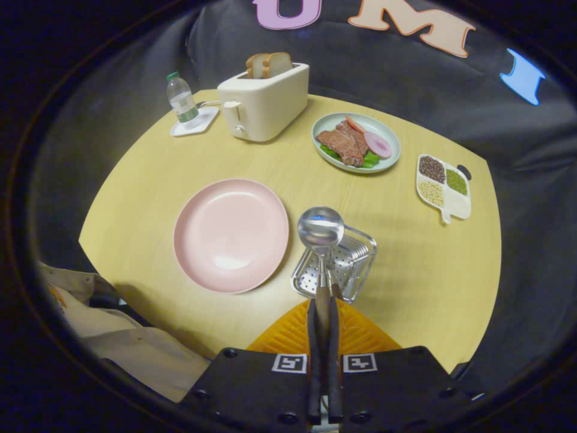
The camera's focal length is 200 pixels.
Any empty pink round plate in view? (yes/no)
yes
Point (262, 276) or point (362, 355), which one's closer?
point (362, 355)
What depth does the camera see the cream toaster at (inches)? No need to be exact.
12 in
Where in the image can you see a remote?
remote not found
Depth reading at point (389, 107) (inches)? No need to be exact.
19 in
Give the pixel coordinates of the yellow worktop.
(430, 270)
